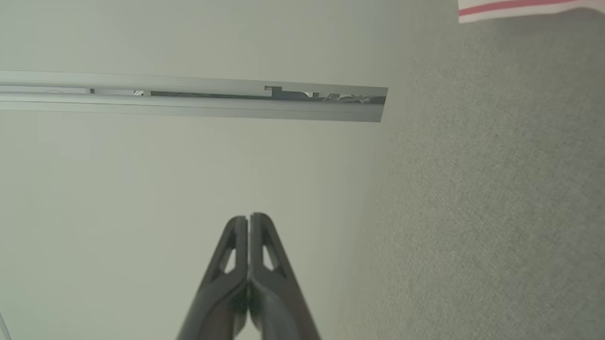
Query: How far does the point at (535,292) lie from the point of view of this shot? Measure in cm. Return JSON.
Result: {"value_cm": 19.6}
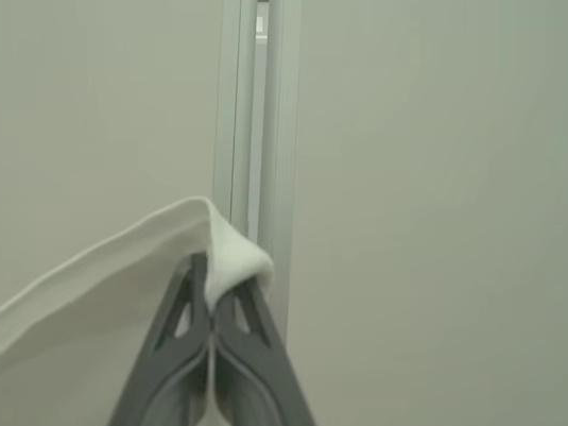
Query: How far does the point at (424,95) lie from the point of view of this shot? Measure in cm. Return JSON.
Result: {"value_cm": 50.3}
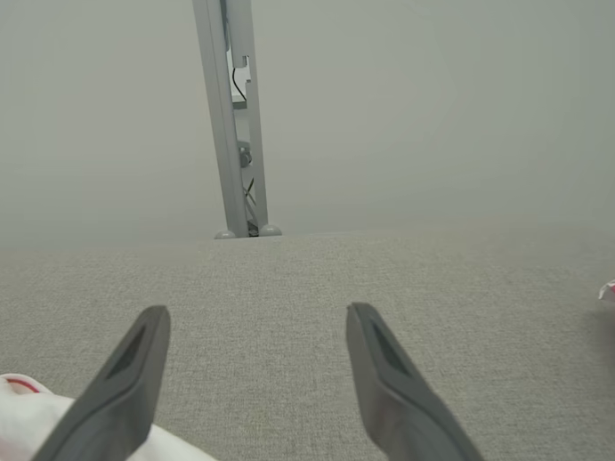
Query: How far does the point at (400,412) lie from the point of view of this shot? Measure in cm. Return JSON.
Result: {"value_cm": 7.9}
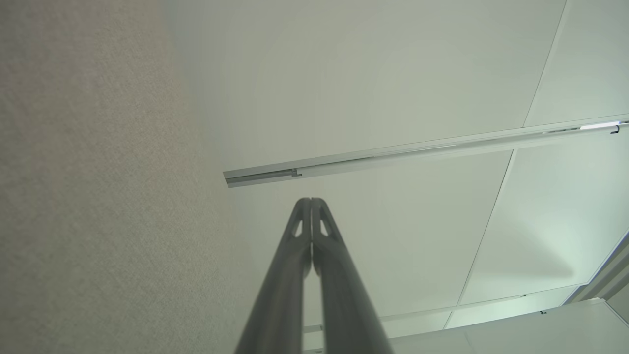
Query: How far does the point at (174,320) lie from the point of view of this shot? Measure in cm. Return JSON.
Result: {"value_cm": 21.9}
